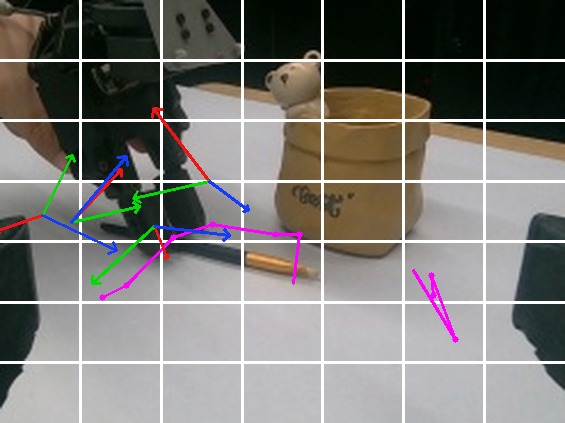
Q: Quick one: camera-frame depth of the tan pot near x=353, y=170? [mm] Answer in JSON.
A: {"answer_mm": 258}
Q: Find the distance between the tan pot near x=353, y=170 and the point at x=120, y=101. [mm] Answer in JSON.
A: {"answer_mm": 127}
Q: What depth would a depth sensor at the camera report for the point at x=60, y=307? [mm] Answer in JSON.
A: {"answer_mm": 244}
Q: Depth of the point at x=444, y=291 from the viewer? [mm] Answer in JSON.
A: {"answer_mm": 255}
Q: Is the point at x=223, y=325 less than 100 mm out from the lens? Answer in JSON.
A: {"answer": false}
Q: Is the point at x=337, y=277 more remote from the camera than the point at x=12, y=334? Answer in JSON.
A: {"answer": true}
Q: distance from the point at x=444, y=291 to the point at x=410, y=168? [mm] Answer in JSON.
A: {"answer_mm": 65}
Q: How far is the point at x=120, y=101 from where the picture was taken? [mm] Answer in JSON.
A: {"answer_mm": 254}
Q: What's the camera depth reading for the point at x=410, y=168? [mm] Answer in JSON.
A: {"answer_mm": 268}
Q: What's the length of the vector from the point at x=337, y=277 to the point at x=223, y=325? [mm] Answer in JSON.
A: {"answer_mm": 68}
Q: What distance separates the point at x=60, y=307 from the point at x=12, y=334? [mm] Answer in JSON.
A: {"answer_mm": 185}
